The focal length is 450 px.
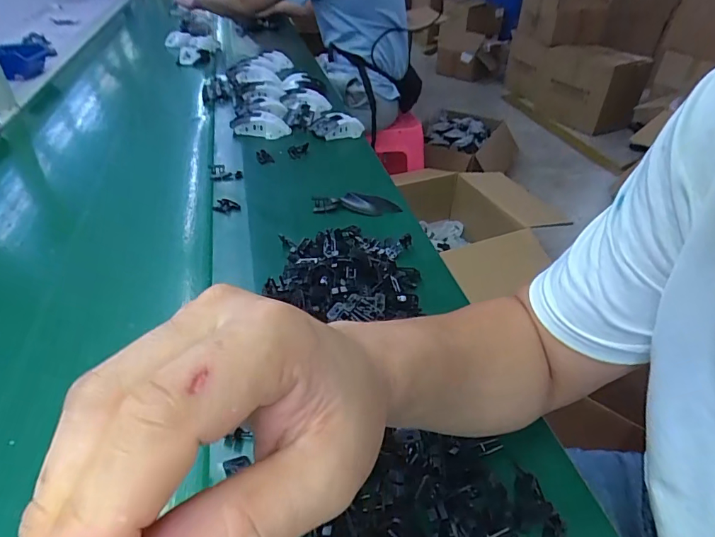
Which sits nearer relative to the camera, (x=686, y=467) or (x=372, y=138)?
(x=686, y=467)

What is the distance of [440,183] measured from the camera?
4.430 feet

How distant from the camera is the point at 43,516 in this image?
4.26 inches

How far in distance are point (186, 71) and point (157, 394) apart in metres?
1.270

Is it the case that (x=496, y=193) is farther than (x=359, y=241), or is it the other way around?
(x=496, y=193)

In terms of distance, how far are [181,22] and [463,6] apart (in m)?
1.661

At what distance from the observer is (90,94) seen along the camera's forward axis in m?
0.971

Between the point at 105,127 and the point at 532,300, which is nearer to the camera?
the point at 532,300

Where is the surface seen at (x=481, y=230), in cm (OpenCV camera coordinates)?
(41.5, -12.7, 151.7)

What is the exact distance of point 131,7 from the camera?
80.67 inches

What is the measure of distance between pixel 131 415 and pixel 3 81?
103.4 cm

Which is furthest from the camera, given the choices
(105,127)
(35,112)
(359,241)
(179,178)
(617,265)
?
(35,112)

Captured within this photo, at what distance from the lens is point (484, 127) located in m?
1.950

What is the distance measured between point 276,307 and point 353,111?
1.332m

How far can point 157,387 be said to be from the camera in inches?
4.41

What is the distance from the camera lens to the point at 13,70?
3.245 ft

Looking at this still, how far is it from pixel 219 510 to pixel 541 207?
174.5cm

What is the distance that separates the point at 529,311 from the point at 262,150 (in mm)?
583

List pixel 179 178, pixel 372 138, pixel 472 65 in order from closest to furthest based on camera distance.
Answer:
pixel 179 178, pixel 372 138, pixel 472 65

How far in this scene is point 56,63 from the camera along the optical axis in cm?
114.3

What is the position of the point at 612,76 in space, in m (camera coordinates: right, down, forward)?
(1.146, -0.860, 2.029)

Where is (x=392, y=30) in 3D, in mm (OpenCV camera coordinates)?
(90, -615, 1167)

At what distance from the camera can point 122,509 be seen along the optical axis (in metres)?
0.099
